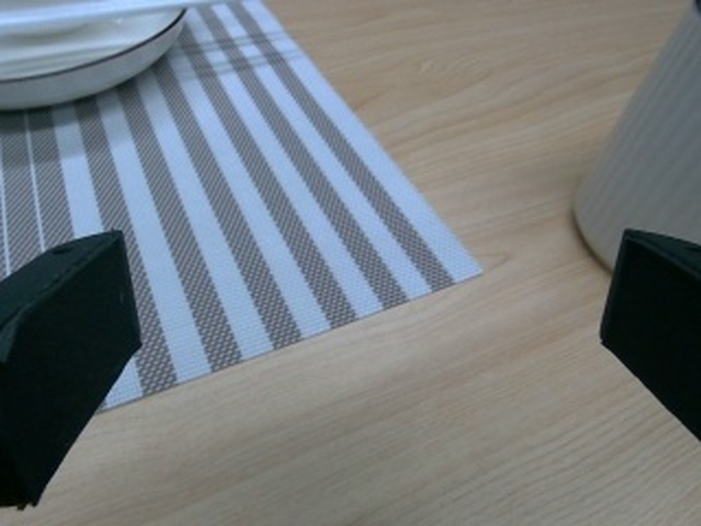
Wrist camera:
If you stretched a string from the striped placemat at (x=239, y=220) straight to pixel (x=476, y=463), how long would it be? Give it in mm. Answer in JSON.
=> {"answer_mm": 132}
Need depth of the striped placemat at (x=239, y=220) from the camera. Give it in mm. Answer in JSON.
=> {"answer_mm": 205}
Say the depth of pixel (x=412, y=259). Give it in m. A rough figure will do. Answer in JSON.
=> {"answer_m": 0.20}
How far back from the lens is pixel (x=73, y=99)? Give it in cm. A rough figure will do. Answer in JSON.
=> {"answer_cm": 25}
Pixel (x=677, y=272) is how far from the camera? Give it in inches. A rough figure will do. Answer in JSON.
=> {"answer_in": 3}
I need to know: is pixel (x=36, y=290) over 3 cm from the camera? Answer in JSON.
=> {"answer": true}
